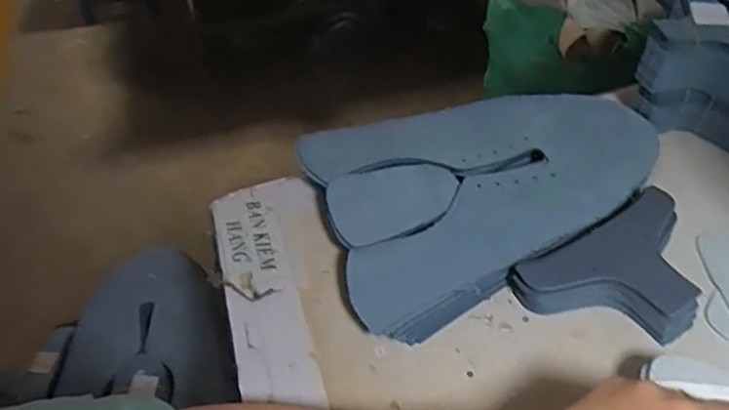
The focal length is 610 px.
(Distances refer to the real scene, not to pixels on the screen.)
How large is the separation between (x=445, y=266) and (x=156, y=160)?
1.710m

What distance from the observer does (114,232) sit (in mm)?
1944

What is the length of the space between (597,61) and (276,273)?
0.793 metres

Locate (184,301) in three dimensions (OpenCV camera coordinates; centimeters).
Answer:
(-23.7, 12.7, 80.3)

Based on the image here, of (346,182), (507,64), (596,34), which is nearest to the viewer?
(346,182)

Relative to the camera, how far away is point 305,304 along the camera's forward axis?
1.544ft

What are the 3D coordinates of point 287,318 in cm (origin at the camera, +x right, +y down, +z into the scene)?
(-5.9, 8.7, 46.5)

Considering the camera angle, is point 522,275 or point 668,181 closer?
point 522,275

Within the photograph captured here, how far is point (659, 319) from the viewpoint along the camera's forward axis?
41.3 centimetres

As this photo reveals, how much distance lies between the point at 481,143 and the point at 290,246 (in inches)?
7.33

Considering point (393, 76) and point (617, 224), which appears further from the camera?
point (393, 76)

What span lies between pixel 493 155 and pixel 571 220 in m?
0.092

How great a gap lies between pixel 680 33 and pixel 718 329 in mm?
238

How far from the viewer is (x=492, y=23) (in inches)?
47.53

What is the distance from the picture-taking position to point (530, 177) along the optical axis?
49.9 centimetres

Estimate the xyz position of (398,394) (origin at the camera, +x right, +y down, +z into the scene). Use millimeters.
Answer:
(23, 129, 414)

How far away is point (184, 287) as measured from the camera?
820 millimetres

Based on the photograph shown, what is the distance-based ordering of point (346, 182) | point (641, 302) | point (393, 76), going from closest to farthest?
point (641, 302) → point (346, 182) → point (393, 76)

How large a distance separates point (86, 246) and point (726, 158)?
1842 millimetres

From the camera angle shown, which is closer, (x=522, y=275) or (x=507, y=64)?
(x=522, y=275)

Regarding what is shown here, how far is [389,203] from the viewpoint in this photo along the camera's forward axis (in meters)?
0.487

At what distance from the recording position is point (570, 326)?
17.21 inches

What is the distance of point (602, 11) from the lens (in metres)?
1.089
